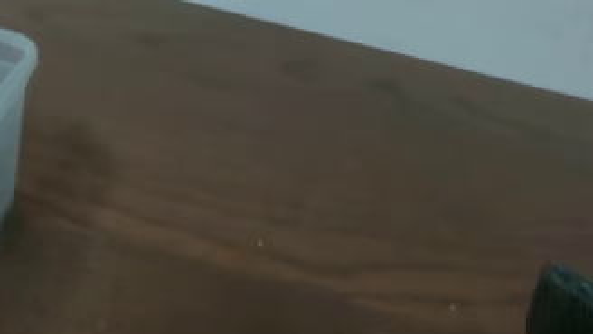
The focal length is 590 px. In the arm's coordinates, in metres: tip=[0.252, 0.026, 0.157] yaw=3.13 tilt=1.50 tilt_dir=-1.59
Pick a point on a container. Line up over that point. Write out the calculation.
Container: pixel (2, 148)
Going straight down, the gripper lands: below the picture
Error right in the picture ≈ -0.103 m
Error up in the picture ≈ 0.171 m
Picture right, in the arm's axes = (cos(yaw), sin(yaw)) = (cos(3.13), sin(3.13)) = (-1.000, 0.012)
Picture up, in the arm's axes = (-sin(yaw), cos(yaw)) = (-0.012, -1.000)
Move = error right × picture right + error up × picture up = -0.103 × (-1.000, 0.012) + 0.171 × (-0.012, -1.000) = (0.101, -0.172) m
New position = tip + move = (0.252, 0.026) + (0.101, -0.172) = (0.353, -0.146) m
Length of the move = √(0.101² + (-0.172)²) = 0.199 m
Lined up already (within 0.02 m)? 0.199 ≥ 0.02, so no
